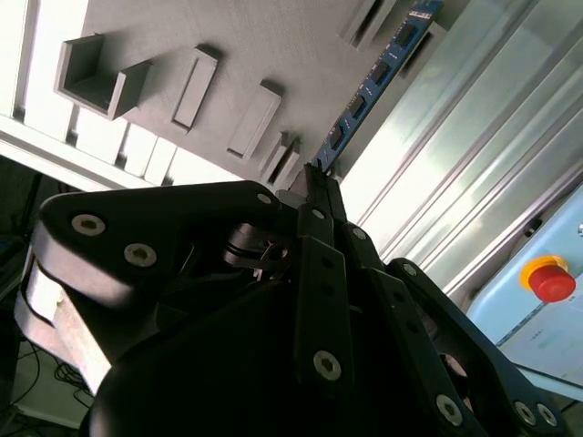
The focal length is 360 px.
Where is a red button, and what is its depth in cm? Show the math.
Position in the image: (551, 282)
Endpoints: (538, 296), (565, 270)
Span in the image = sqrt((565 - 538)**2 + (296 - 270)**2) = 37 px
True span ~ 2.8 cm
Depth = focal length * true span / span in the image = 360 * 2.8 / 37 = 27.2 cm
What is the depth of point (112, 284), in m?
0.065
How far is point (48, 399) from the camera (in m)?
1.708
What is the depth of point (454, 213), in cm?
30.4
